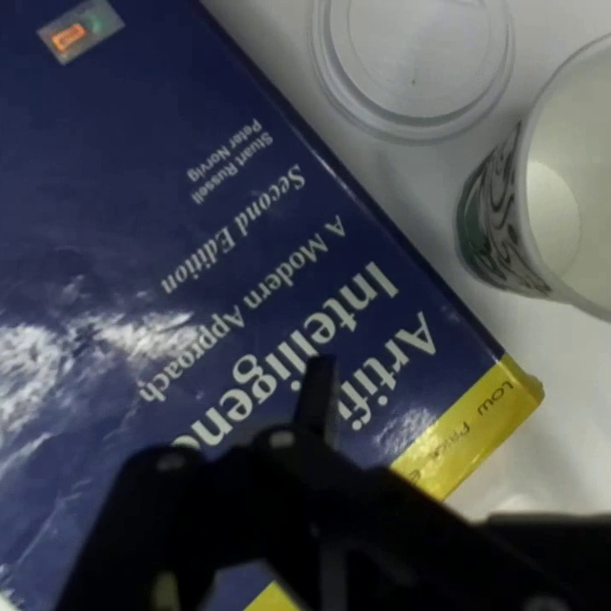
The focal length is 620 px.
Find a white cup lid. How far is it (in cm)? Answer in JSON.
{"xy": [413, 56], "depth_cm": 26.2}
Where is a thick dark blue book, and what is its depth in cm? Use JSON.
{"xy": [120, 244], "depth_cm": 20.2}
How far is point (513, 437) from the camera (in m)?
0.29
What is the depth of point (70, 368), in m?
0.20
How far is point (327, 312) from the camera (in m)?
0.21
